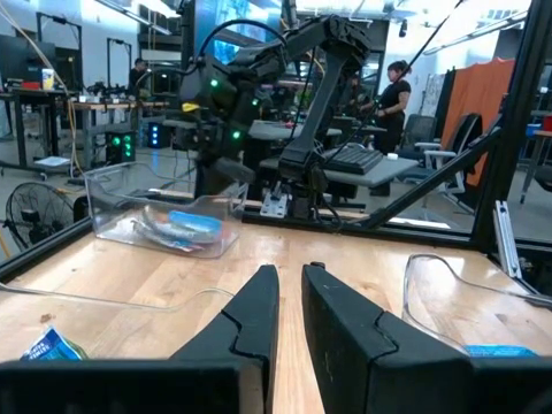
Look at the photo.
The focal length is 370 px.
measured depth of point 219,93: 54.6 centimeters
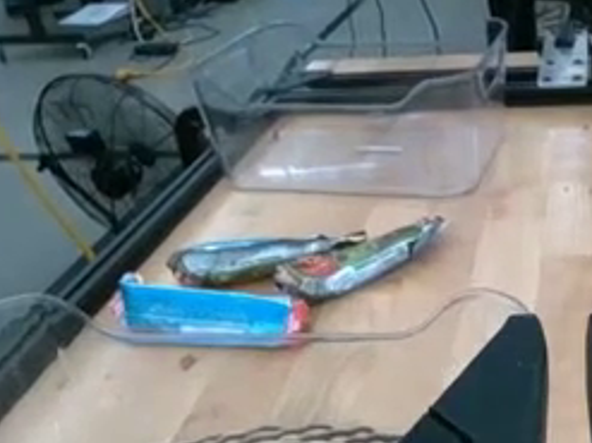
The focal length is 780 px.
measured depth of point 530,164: 66.0 centimeters
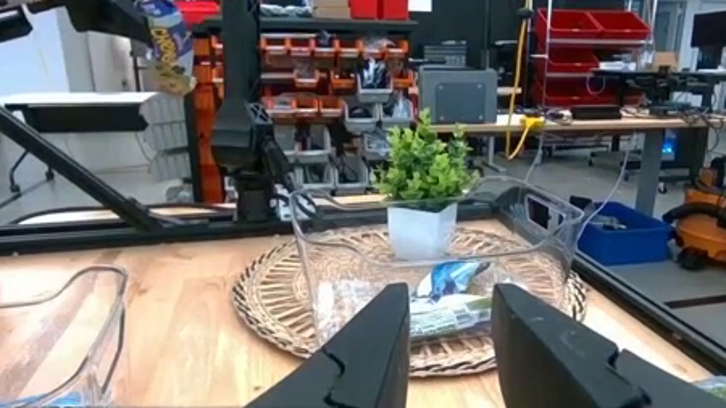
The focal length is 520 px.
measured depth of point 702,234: 274.7 centimeters
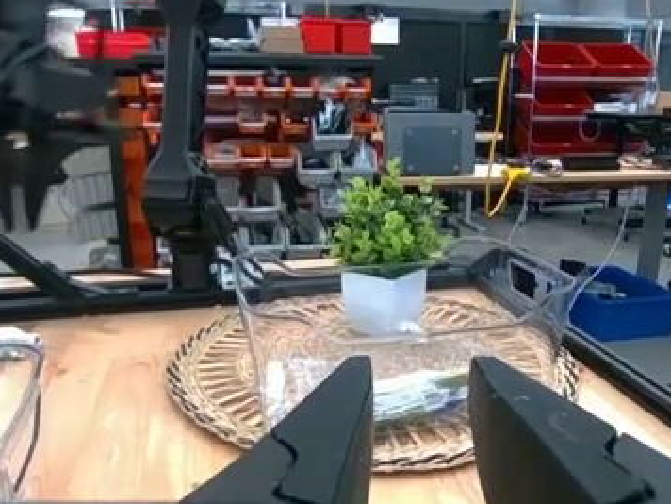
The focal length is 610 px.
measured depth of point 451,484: 39.7 centimeters
